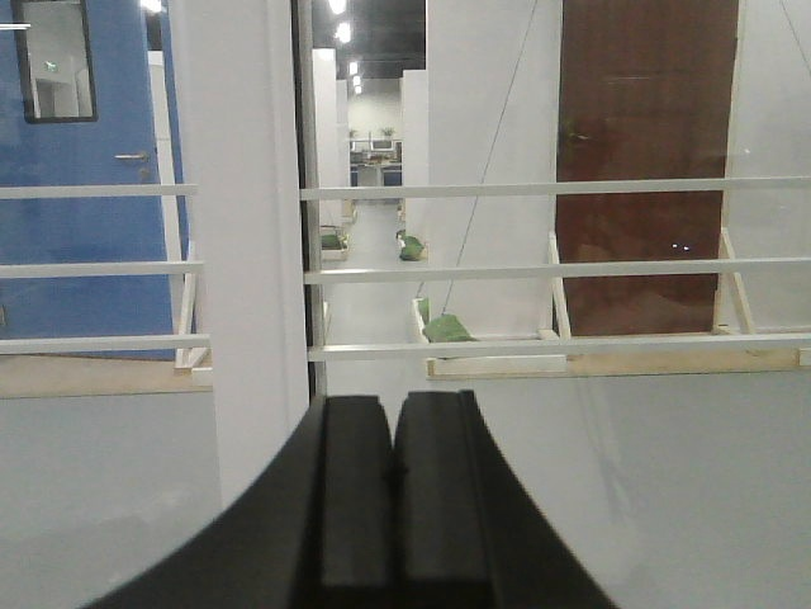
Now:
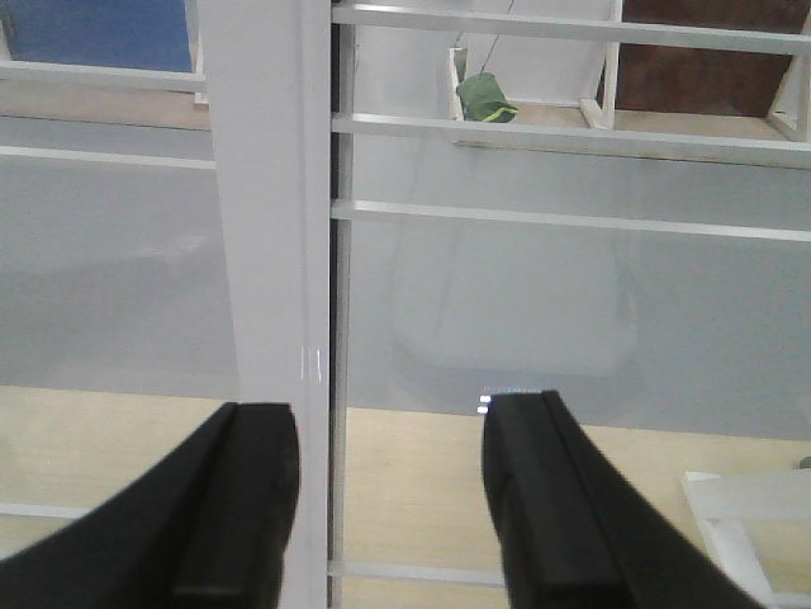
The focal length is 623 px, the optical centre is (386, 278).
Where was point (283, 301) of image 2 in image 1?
[265, 453]
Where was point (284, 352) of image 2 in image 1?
hidden
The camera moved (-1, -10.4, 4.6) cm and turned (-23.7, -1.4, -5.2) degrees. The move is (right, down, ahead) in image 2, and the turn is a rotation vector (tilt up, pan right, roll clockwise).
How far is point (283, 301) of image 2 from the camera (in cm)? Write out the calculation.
Match in image 1: (265, 453)
Lens distortion: small
Corrected for the turn = (265, 453) rotated by (23.7, 1.4, 5.2) degrees = (280, 180)
Parallax in y = 180 - 301 = -121 px
Pixels from centre = 180 - 278 = -98 px
Depth = (focal length * move down - pixels from centre * move ahead) / parallax = (623 * (-10.4) - (-98) * 4.6) / (-121) = (-6479.2 - (-450.8)) / (-121) = -6028.4 / (-121) = 49.8 cm
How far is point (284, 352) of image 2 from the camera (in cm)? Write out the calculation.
Match in image 1: hidden, so can't triangulate
Depth by eye ~ 52.7 cm
